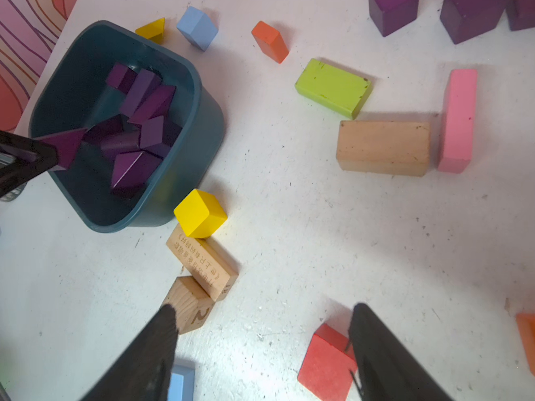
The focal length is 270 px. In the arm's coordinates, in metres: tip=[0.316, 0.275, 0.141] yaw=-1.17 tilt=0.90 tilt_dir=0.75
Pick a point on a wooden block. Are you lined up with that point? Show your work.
Wooden block: at (384, 148)
Where the gripper would land if lowered straight down: (330, 296)
Gap right in the image ≈ 0.052 m
Gap up in the image ≈ 0.094 m
Image right, in the arm's axes = (cos(yaw), sin(yaw)) = (cos(-1.17), sin(-1.17)) = (0.390, -0.921)
Image up, in the arm's axes = (-sin(yaw), cos(yaw)) = (0.921, 0.390)
Move = gap right * image right + gap up * image up = 0.052 * (0.390, -0.921) + 0.094 * (0.921, 0.390) = (0.107, -0.011) m
Target = tip + move = (0.316, 0.275) + (0.107, -0.011) = (0.423, 0.264) m
Distance to move = sqrt(0.107^2 + (-0.011)^2) = 0.108 m
Lined up (within 0.02 m)? 0.108 >= 0.02, so no
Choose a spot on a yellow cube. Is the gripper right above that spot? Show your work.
Yellow cube: at (201, 215)
Where the gripper would land if lowered straight down: (330, 296)
Gap right in the image ≈ -0.103 m
Gap up in the image ≈ 0.060 m
Image right, in the arm's axes = (cos(yaw), sin(yaw)) = (cos(-1.17), sin(-1.17)) = (0.390, -0.921)
Image up, in the arm's axes = (-sin(yaw), cos(yaw)) = (0.921, 0.390)
Move = gap right * image right + gap up * image up = -0.103 * (0.390, -0.921) + 0.060 * (0.921, 0.390) = (0.015, 0.118) m
Target = tip + move = (0.316, 0.275) + (0.015, 0.118) = (0.331, 0.393) m
Distance to move = sqrt(0.015^2 + 0.118^2) = 0.119 m
Lined up (within 0.02 m)? 0.119 >= 0.02, so no
